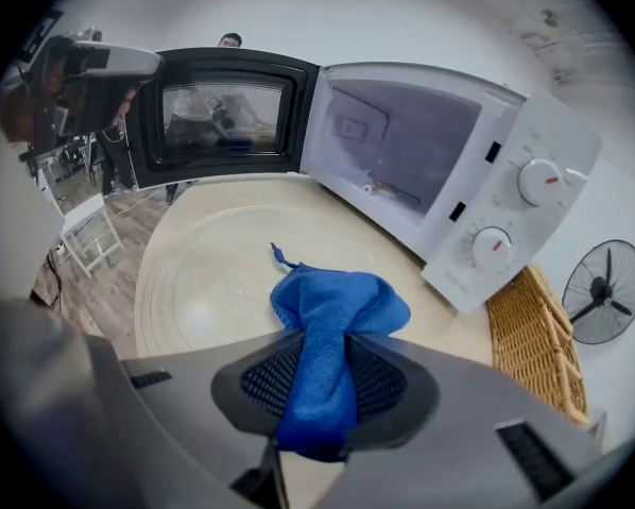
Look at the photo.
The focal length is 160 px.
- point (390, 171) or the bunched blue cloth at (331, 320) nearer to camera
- Going with the bunched blue cloth at (331, 320).
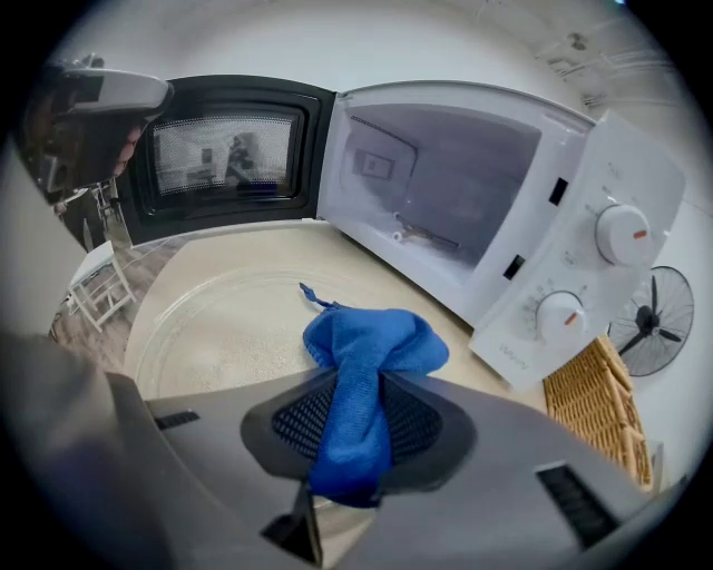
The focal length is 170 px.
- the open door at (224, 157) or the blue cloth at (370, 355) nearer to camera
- Going with the blue cloth.
